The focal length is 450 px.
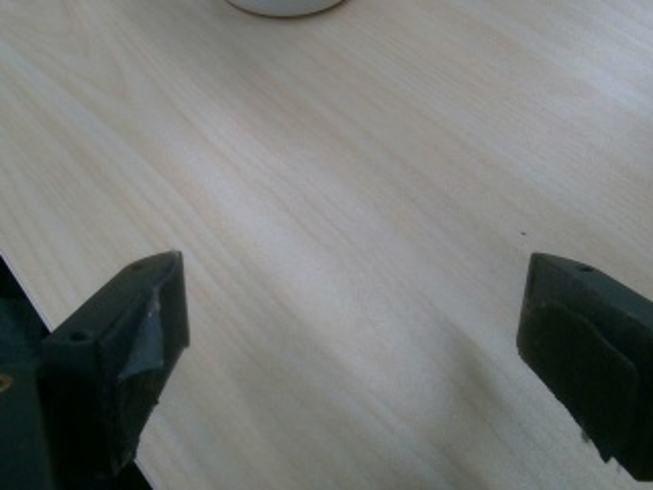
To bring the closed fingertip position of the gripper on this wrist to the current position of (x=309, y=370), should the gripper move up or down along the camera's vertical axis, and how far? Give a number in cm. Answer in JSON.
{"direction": "down", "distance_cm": 2.7}

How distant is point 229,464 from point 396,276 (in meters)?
0.067

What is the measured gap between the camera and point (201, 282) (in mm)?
129

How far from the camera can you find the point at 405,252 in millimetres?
134

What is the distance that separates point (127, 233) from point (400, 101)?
10.4 centimetres

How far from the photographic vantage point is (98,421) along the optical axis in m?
0.063

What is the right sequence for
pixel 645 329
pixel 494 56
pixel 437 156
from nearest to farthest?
pixel 645 329, pixel 437 156, pixel 494 56

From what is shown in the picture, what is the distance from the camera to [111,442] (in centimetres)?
6.5

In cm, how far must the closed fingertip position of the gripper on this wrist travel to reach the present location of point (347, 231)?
2.7

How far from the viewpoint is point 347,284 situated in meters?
0.129

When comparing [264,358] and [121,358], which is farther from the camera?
[264,358]

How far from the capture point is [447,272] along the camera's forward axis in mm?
132

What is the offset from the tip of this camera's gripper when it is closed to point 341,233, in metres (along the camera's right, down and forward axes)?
(0.000, -0.010, 0.024)

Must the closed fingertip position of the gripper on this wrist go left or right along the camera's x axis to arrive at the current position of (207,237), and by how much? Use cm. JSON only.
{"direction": "left", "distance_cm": 4.2}

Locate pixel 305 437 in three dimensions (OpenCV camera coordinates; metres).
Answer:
(-0.005, 0.048, 0.111)

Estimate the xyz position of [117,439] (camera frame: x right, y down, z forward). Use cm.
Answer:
(-3.2, 3.0, 6.6)

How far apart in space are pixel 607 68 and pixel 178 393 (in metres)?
0.188

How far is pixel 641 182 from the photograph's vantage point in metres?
0.147

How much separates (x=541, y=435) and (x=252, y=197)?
0.343 feet

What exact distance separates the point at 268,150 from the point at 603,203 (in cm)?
11.0

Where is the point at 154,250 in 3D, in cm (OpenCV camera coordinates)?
(-5.3, 0.2, 13.3)

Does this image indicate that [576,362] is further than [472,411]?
No

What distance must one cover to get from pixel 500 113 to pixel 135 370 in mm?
145

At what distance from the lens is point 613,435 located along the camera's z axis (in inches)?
2.83

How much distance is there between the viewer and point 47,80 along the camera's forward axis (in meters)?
0.165

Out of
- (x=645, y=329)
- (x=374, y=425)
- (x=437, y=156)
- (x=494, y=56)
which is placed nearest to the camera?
(x=645, y=329)

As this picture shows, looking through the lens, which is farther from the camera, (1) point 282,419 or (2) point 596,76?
(2) point 596,76
